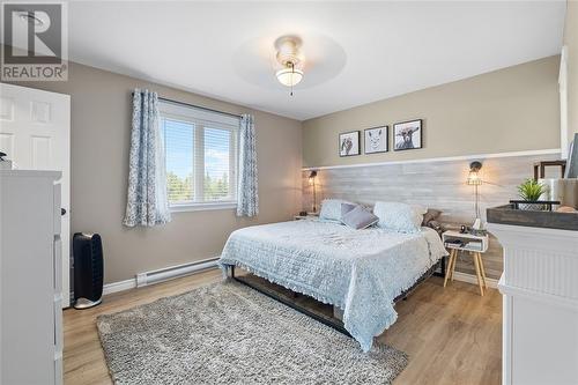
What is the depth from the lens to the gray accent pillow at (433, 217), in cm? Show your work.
Opposite edges: (436, 209), (424, 225)
True span across the view ≈ 25.3 cm
Span in the image = √((436 − 424)² + (225 − 209)²) = 20 px
Focal length ≈ 260 px
Distance = focal length × true span ÷ span in the image = 260 × 25.3 ÷ 20 = 328.9 cm
